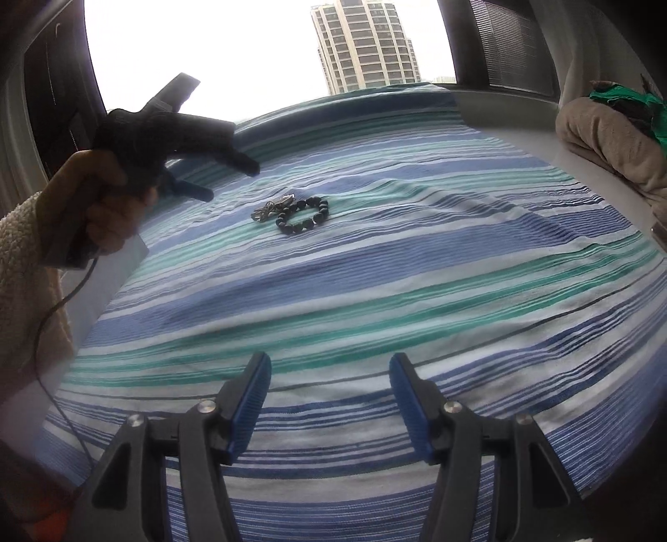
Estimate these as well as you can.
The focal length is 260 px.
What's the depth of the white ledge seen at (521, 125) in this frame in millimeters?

607 millimetres.

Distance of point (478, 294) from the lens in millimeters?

174 millimetres.

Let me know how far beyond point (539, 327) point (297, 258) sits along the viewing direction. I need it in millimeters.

145 millimetres.

